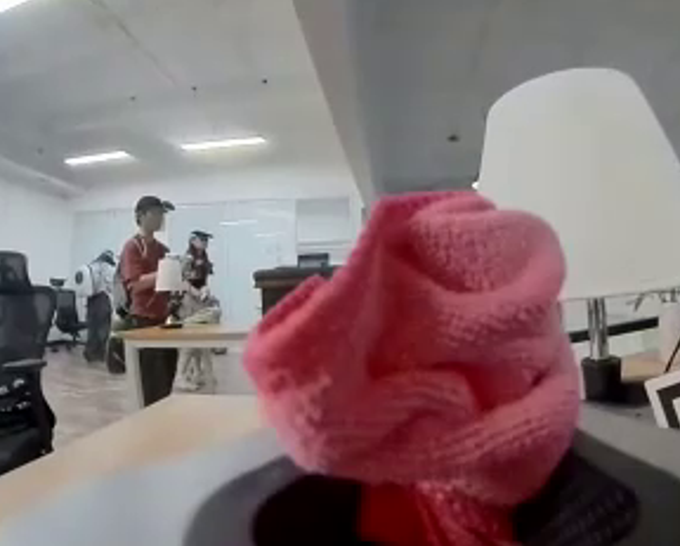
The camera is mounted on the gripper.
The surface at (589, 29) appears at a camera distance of 8.2 feet.
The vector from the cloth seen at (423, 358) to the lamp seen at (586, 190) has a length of 0.7 feet.
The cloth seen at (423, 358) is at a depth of 0.2 feet.
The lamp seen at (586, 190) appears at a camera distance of 0.6 feet.
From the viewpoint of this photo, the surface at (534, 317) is 0.2 feet away.
